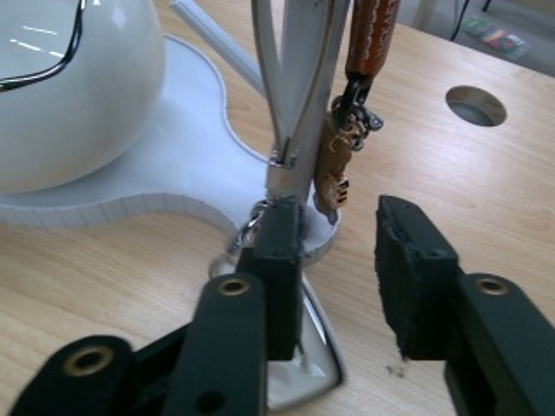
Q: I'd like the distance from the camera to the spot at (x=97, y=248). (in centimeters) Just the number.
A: 19.6
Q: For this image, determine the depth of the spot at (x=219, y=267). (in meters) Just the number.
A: 0.192
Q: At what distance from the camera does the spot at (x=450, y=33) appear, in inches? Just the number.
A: 61.4
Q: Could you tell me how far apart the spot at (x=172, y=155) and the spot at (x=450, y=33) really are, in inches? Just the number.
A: 67.9
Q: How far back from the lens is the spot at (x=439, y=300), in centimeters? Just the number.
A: 7.5
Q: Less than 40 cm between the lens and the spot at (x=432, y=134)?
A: Yes.
